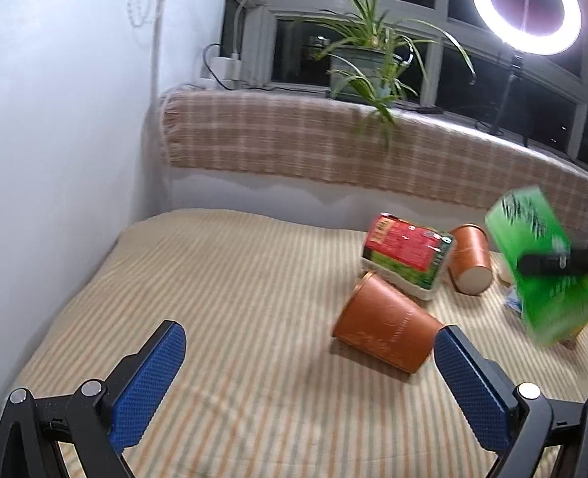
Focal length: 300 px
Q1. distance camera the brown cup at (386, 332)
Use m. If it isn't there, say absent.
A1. 0.227 m.

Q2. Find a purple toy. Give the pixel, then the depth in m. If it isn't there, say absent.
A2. absent

